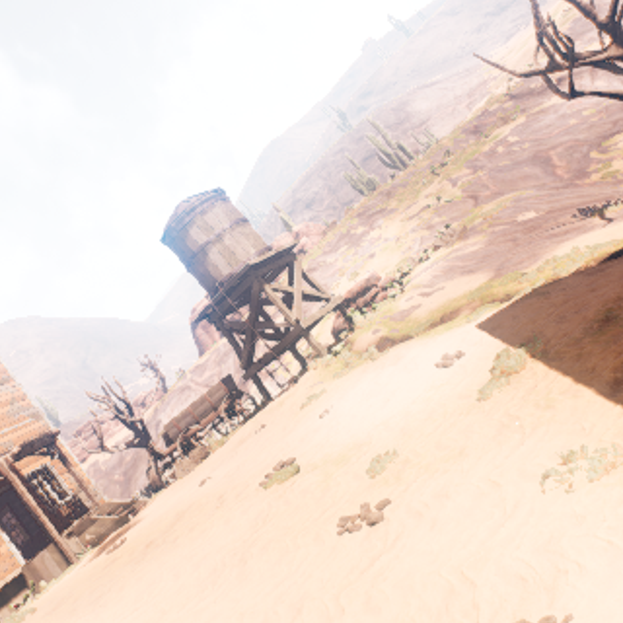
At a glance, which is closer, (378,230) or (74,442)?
(378,230)

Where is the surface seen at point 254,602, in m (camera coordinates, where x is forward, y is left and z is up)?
(7.37, 0.70, -3.36)

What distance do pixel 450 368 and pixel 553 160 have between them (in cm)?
1980

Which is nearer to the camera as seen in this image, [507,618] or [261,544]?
[507,618]

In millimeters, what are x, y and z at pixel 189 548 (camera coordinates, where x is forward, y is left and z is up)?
(10408, 2069, -3915)

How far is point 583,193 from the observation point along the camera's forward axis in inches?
874

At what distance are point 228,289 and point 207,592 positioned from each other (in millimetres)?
11026

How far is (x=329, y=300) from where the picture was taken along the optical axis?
786 inches

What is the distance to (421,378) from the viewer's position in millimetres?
11766

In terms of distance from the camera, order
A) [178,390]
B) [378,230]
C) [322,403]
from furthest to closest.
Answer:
[178,390], [378,230], [322,403]

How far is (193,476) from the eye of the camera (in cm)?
1711

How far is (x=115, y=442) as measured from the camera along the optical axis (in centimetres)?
4870

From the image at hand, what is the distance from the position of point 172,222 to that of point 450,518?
14.4 m

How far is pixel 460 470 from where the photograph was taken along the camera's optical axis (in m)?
7.45

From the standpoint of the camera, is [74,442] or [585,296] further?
[74,442]

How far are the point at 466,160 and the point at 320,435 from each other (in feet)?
76.5

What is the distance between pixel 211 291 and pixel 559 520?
14.9 meters

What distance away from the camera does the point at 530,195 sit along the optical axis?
24779 millimetres

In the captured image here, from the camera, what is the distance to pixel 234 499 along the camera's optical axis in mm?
11739

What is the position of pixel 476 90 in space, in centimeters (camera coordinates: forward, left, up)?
(6048, -1547, 2130)

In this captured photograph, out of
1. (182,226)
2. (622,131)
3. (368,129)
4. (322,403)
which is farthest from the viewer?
(368,129)

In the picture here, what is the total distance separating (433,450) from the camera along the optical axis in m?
8.42

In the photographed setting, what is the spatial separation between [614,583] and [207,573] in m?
6.00
